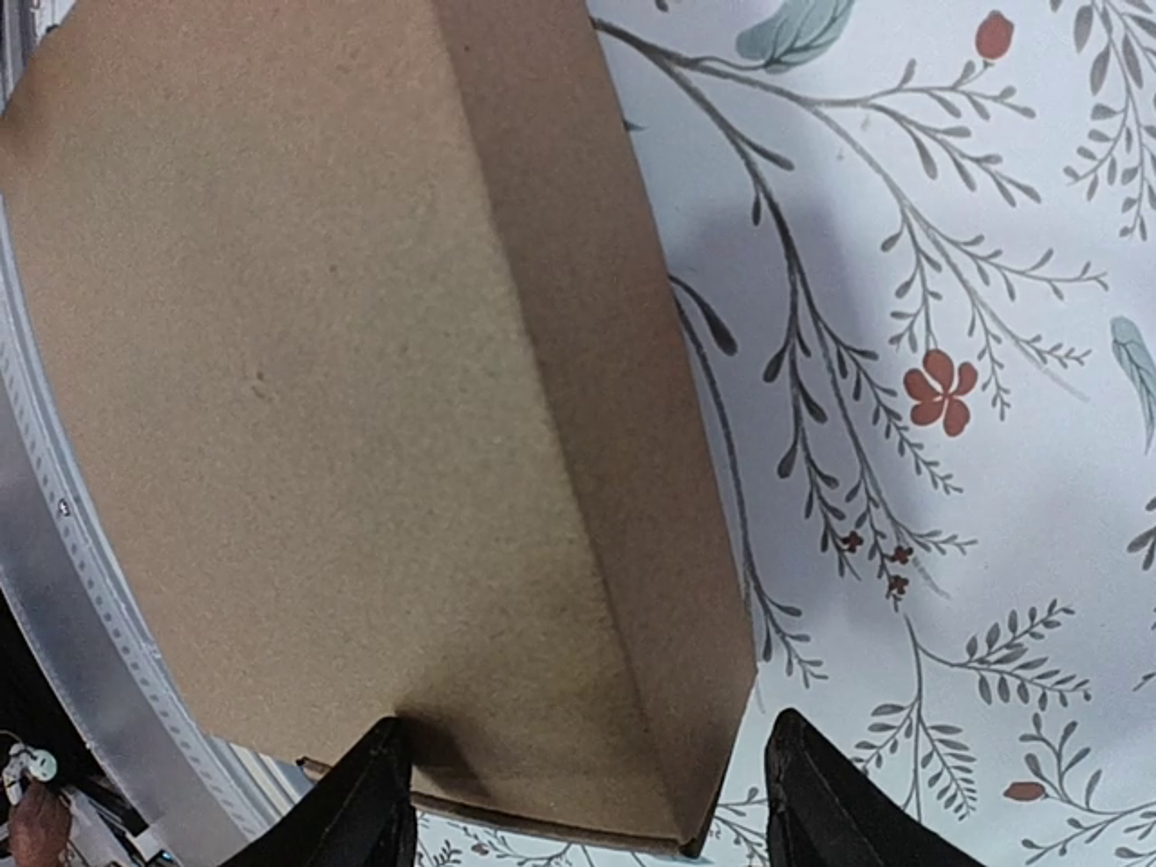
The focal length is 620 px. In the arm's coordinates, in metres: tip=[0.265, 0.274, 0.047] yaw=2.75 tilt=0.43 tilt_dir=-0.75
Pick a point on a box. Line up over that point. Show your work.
Box: at (327, 400)
Going straight down, the gripper lands at: (588, 747)
Offset right in the image ≈ -0.028 m
Offset up in the image ≈ 0.060 m
Image right, in the arm's axes = (cos(yaw), sin(yaw)) = (cos(2.75), sin(2.75)) = (-0.924, 0.382)
Image up, in the arm's axes = (-sin(yaw), cos(yaw)) = (-0.382, -0.924)
Move = offset right × image right + offset up × image up = -0.028 × (-0.924, 0.382) + 0.060 × (-0.382, -0.924) = (0.003, -0.066) m
New position = tip + move = (0.265, 0.274) + (0.003, -0.066) = (0.268, 0.208) m
Distance to move = √(0.003² + (-0.066)²) = 0.066 m
Lined up before moving (within 0.02 m)? 0.066 ≥ 0.02, so no
